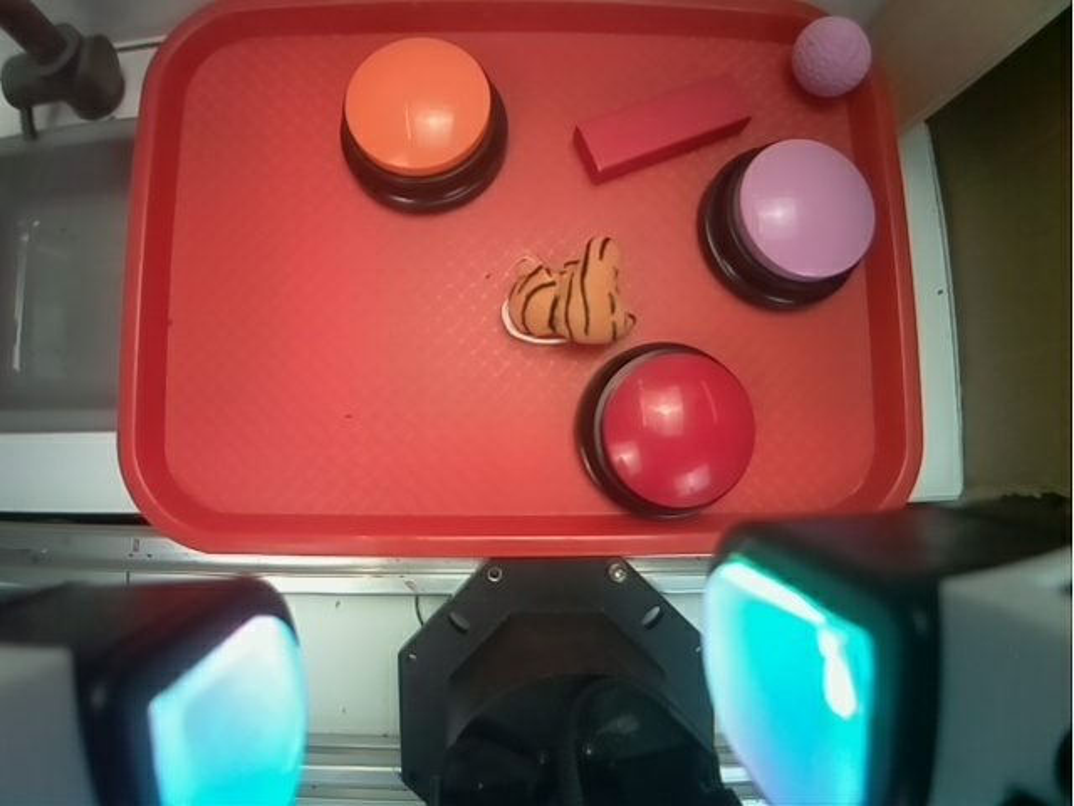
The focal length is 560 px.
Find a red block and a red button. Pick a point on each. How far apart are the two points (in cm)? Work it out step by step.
Red block: pixel (662, 128), depth ≈ 28.2 cm
Red button: pixel (675, 423), depth ≈ 24.8 cm
Offset in the image plane ≈ 15.3 cm
Depth offset = 28.2 − 24.8 = 3.4 cm
Straight-line distance = √(offset in the image plane² + depth offset²) = √(15.3² + 3.4²) = 15.7 cm
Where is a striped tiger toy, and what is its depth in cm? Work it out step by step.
Pixel: (569, 301)
Opposite edges: (505, 315), (617, 287)
Size in pixels = √((617 − 505)² + (315 − 287)²) = 115 px
True size ≈ 5.5 cm
Depth = focal length × true size ÷ size in pixels = 560 × 5.5 ÷ 115 = 26.8 cm
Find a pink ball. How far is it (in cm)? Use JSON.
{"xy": [831, 54], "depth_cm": 27.5}
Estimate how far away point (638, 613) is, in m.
0.268
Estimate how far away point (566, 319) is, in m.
0.256
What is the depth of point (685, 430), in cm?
24.7
